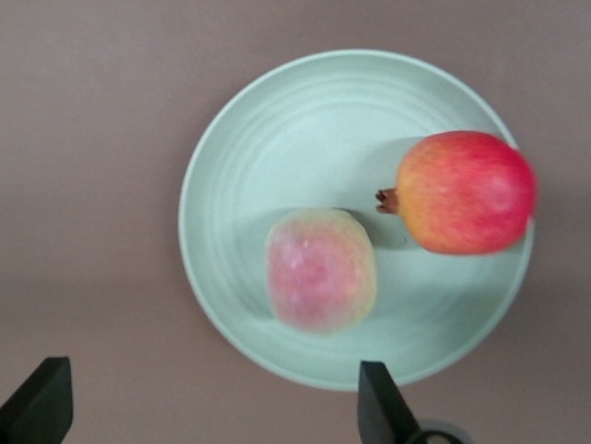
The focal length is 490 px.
[request] Estimate the peach located at (320, 269)'s real width, not how big it looks in the image. Tell me briefly.
[reply] 6.7cm
[request] Measure the red fruit located at (464, 193) to the green plate located at (274, 152), straight line. Tell me briefly.
[reply] Close to 12.7cm.
